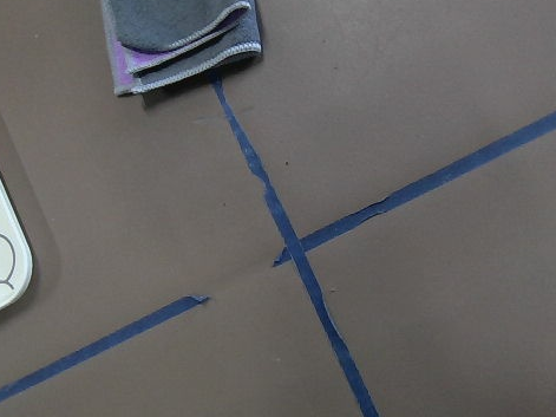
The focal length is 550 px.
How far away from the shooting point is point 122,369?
1.343 feet

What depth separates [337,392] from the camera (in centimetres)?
36.7

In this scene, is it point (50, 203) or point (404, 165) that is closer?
point (404, 165)

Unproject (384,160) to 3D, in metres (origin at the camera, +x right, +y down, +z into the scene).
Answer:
(0.072, -0.033, 0.372)

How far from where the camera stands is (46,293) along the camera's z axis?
1.414 feet

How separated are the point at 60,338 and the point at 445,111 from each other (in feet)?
1.09

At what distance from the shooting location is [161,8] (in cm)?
41.1

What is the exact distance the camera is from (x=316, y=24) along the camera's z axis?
1.286 ft

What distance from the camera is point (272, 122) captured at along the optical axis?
1.294 feet

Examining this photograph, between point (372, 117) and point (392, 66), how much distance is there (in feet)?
0.12

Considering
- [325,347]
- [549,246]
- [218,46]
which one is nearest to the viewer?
[549,246]

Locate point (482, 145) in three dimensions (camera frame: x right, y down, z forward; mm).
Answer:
(132, -40, 357)

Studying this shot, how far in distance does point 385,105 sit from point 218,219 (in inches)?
5.57

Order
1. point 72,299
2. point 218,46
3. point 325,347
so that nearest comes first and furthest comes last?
point 325,347 → point 218,46 → point 72,299

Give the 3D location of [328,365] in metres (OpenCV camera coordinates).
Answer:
(0.035, 0.108, 0.370)

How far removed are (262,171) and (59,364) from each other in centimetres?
22.2

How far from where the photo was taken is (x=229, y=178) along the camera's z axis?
0.40 metres

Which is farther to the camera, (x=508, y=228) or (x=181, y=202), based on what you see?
(x=181, y=202)

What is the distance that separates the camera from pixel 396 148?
0.37 m

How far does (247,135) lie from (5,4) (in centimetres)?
24.6

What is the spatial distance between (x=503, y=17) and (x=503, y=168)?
0.322 ft

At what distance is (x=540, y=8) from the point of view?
0.35 meters

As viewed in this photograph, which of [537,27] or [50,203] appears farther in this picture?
[50,203]
